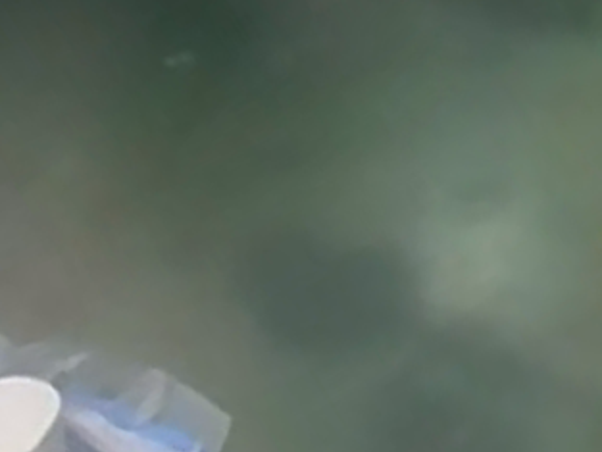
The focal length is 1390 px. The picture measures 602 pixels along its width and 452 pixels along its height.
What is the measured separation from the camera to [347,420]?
7.556ft

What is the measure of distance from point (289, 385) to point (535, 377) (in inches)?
16.24

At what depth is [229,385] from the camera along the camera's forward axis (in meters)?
2.344

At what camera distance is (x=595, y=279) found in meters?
2.428

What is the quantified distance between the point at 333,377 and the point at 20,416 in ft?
3.489

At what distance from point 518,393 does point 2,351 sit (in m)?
1.098

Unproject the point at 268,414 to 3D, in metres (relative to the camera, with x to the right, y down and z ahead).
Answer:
(-0.053, 0.311, 2.314)

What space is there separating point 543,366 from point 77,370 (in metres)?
1.099

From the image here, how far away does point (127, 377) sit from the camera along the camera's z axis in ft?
4.696

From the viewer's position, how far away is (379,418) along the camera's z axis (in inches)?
90.52

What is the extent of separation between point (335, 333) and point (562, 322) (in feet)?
1.289

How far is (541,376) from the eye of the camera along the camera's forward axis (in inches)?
90.88

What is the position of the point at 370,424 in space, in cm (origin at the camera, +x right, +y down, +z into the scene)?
(11.4, 32.8, 229.7)

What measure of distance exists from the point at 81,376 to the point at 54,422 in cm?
8.9

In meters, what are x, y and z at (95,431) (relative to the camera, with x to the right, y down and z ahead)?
(-0.201, 0.203, 1.406)

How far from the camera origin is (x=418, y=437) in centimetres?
227.8

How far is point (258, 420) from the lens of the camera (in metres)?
2.314

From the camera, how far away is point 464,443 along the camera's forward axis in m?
2.253
